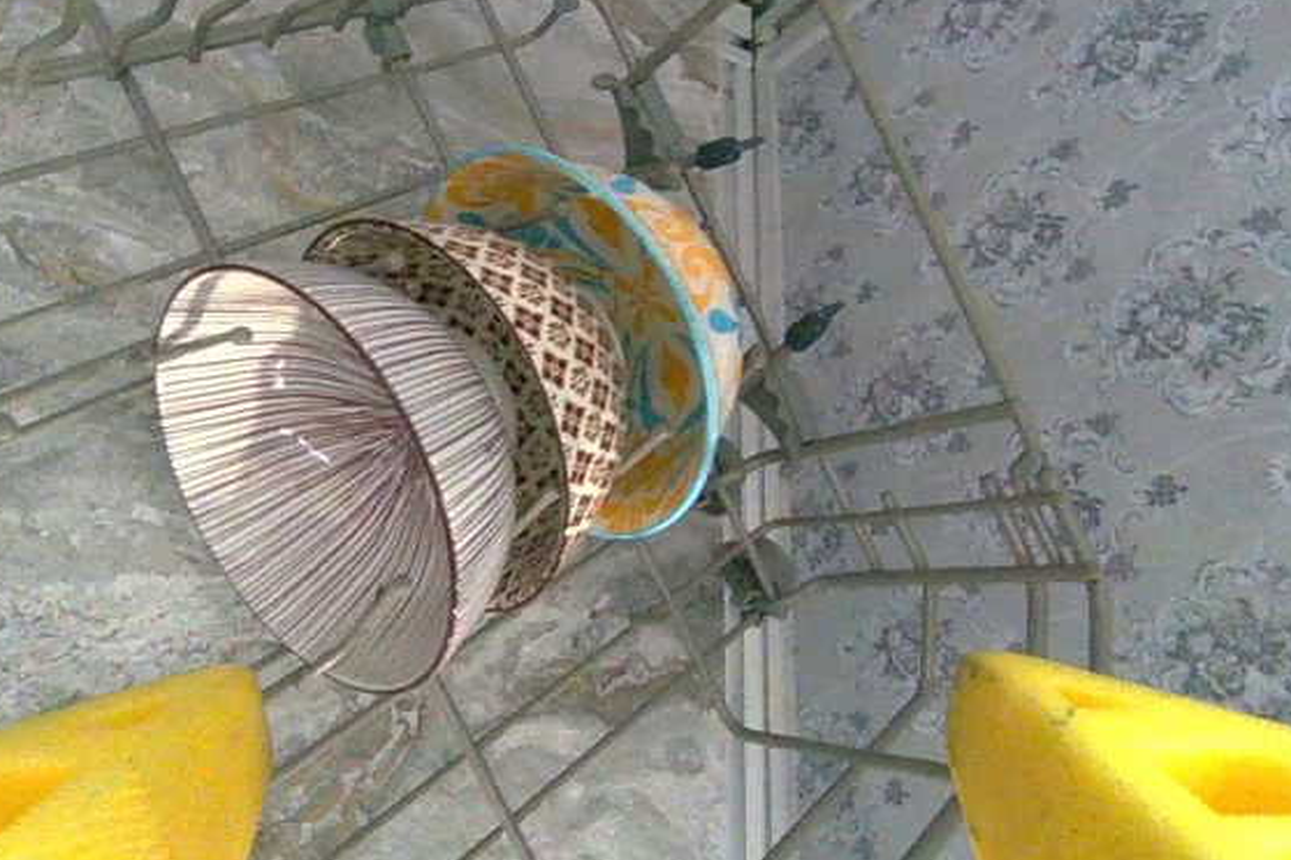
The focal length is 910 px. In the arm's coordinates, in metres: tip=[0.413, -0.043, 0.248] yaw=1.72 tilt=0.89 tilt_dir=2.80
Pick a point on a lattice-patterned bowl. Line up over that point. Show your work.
Lattice-patterned bowl: at (548, 362)
Spot straight below the gripper: (238, 678)
Offset right in the picture ~ 0.037 m
Offset up in the picture ~ 0.068 m
Picture right, in the arm's axes = (cos(yaw), sin(yaw)) = (cos(1.72), sin(1.72)) = (-0.149, 0.989)
Picture up, in the arm's axes = (-sin(yaw), cos(yaw)) = (-0.989, -0.149)
Move = offset right * picture right + offset up * picture up = 0.037 * (-0.149, 0.989) + 0.068 * (-0.989, -0.149) = (-0.073, 0.026) m
Target = tip + move = (0.413, -0.043) + (-0.073, 0.026) = (0.340, -0.017) m
Distance to move = sqrt((-0.073)**2 + 0.026**2) = 0.077 m
Lined up to begin with (within 0.02 m)? 0.077 >= 0.02, so no
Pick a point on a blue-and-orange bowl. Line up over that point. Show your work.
Blue-and-orange bowl: at (657, 300)
Spot straight below the gripper: (238, 678)
Offset right in the picture ~ 0.070 m
Offset up in the picture ~ 0.092 m
Picture right, in the arm's axes = (cos(yaw), sin(yaw)) = (cos(1.72), sin(1.72)) = (-0.149, 0.989)
Picture up, in the arm's axes = (-sin(yaw), cos(yaw)) = (-0.989, -0.149)
Move = offset right * picture right + offset up * picture up = 0.070 * (-0.149, 0.989) + 0.092 * (-0.989, -0.149) = (-0.101, 0.056) m
Target = tip + move = (0.413, -0.043) + (-0.101, 0.056) = (0.312, 0.013) m
Distance to move = sqrt((-0.101)**2 + 0.056**2) = 0.115 m
Lined up to begin with (within 0.02 m)? 0.115 >= 0.02, so no
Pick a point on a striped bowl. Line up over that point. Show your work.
Striped bowl: at (318, 464)
Spot straight below the gripper: (238, 678)
Offset right in the picture ~ 0.006 m
Offset up in the picture ~ 0.057 m
Picture right, in the arm's axes = (cos(yaw), sin(yaw)) = (cos(1.72), sin(1.72)) = (-0.149, 0.989)
Picture up, in the arm's axes = (-sin(yaw), cos(yaw)) = (-0.989, -0.149)
Move = offset right * picture right + offset up * picture up = 0.006 * (-0.149, 0.989) + 0.057 * (-0.989, -0.149) = (-0.057, -0.003) m
Target = tip + move = (0.413, -0.043) + (-0.057, -0.003) = (0.356, -0.046) m
Distance to move = sqrt((-0.057)**2 + (-0.003)**2) = 0.057 m
Lined up to begin with (within 0.02 m)? 0.057 >= 0.02, so no
